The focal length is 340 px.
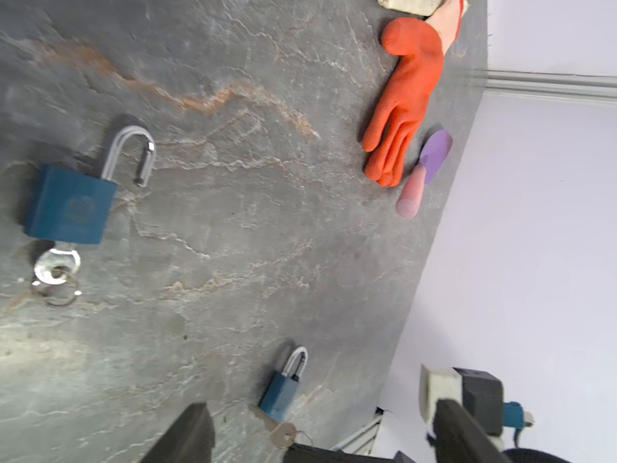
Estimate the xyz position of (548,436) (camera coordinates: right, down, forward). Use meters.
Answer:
(0.419, 0.333, 0.589)

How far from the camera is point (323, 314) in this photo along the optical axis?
0.35 meters

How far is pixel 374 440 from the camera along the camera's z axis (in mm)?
714

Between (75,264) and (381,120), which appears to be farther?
(381,120)

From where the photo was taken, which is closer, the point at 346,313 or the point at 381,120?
the point at 381,120

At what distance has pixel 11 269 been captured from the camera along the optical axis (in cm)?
12.7

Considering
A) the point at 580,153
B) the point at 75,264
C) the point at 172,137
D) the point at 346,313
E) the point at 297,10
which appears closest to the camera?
the point at 75,264

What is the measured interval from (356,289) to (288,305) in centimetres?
14.2

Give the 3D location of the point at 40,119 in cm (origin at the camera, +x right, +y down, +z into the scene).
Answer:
(-9.4, -3.7, 12.2)

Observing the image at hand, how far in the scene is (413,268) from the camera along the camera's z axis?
61.6 cm

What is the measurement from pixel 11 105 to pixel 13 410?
0.11 metres

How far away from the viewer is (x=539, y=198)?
2.184 ft

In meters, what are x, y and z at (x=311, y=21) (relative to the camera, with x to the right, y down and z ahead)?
(0.002, -0.127, 0.221)

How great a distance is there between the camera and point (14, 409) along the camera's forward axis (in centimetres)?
14.0

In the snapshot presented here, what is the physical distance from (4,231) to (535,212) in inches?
30.55

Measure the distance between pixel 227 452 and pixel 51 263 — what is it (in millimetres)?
209

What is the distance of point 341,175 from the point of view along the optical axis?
307mm

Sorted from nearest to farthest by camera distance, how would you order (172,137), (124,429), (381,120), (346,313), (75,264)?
(75,264), (172,137), (124,429), (381,120), (346,313)

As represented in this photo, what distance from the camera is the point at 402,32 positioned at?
11.57 inches

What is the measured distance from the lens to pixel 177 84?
15.9 centimetres

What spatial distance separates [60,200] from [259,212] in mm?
119

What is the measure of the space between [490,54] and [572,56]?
14.6 cm

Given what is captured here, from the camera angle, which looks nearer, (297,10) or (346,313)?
(297,10)
